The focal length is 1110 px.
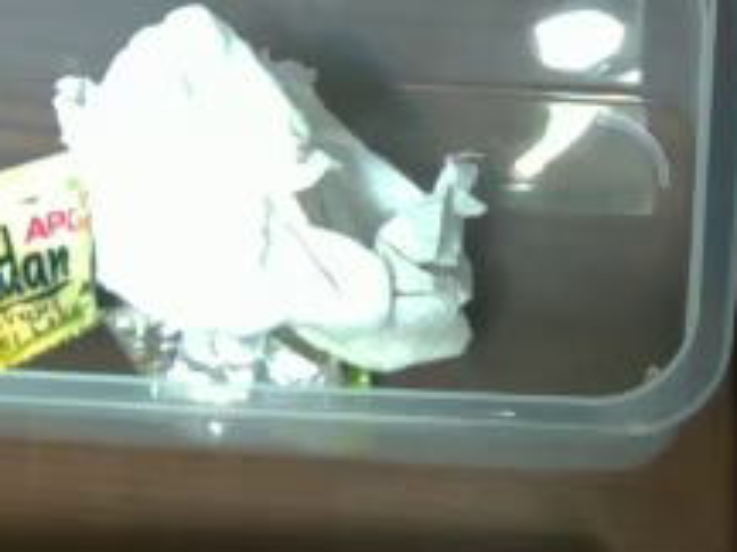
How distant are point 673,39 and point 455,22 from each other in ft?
0.203

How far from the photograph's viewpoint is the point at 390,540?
30.0 centimetres

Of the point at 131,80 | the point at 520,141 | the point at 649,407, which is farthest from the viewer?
the point at 520,141

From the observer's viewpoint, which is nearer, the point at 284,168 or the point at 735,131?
the point at 735,131

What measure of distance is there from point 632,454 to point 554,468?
26mm

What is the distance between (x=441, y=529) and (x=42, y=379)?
0.113m

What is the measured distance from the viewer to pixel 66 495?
13.04 inches

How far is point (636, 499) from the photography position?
0.284 metres

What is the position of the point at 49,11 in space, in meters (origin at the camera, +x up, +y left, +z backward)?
(0.075, 0.087, -0.347)

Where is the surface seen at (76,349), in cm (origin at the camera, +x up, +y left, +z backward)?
(-2.1, 7.9, -33.7)

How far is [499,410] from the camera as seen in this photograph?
203 millimetres

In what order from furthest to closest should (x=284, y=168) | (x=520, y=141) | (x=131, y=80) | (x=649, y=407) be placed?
(x=520, y=141), (x=131, y=80), (x=284, y=168), (x=649, y=407)

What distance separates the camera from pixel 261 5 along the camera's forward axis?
323 millimetres

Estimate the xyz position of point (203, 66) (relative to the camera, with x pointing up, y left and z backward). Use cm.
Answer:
(4.9, 3.7, -27.8)

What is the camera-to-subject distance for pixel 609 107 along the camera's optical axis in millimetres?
323

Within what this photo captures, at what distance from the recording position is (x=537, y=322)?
307 millimetres

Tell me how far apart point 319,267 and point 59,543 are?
12.0cm

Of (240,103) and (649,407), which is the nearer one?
(649,407)

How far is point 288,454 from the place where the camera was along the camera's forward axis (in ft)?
1.041

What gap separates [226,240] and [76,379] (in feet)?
0.175

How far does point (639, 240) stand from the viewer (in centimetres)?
30.7

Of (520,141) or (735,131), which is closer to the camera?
(735,131)
